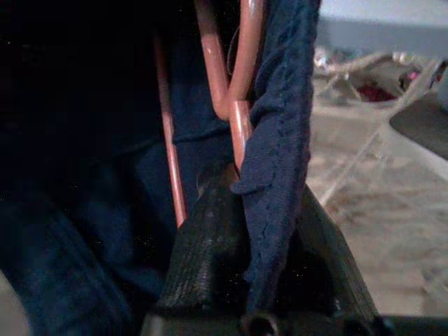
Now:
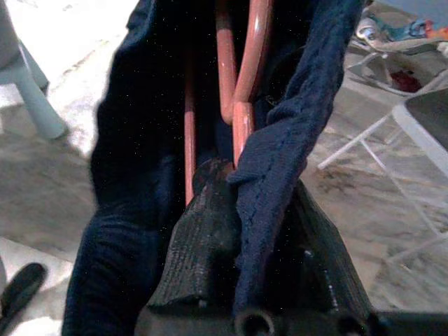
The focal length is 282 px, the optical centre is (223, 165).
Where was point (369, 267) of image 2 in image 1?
[412, 303]
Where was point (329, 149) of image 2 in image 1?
[325, 181]
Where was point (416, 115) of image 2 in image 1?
[405, 132]
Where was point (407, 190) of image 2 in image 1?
[417, 202]
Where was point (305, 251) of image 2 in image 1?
on the gripper
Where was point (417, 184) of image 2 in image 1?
[424, 193]
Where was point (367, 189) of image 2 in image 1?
[377, 213]
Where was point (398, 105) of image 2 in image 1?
[382, 124]
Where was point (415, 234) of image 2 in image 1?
[444, 249]
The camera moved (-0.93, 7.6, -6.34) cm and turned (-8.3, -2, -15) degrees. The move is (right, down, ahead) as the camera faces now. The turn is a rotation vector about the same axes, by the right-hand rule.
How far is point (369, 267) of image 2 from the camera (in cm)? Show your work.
Match in image 1: (412, 303)
Lens distortion: small
Corrected for the turn = (412, 303) rotated by (8.3, 2, 15) degrees = (377, 300)
Disparity in y = 300 - 267 = 33 px
Pixels from centre = 300 - 165 = 135 px
Depth = (focal length · move down - pixels from centre · move ahead) / disparity = (282 · 7.6 - 135 · (-6.34)) / 33 = (2143.2 - (-855.9)) / 33 = 2999.1 / 33 = 90.9 cm
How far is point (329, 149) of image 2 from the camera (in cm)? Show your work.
Match in image 1: (325, 181)
Lens distortion: small
Corrected for the turn = (325, 181) rotated by (8.3, 2, 15) degrees = (333, 168)
Disparity in y = 168 - 149 = 19 px
Pixels from centre = 168 - 165 = 3 px
Depth = (focal length · move down - pixels from centre · move ahead) / disparity = (282 · 7.6 - 3 · (-6.34)) / 19 = (2143.2 - (-19.02)) / 19 = 2162.22 / 19 = 113.8 cm
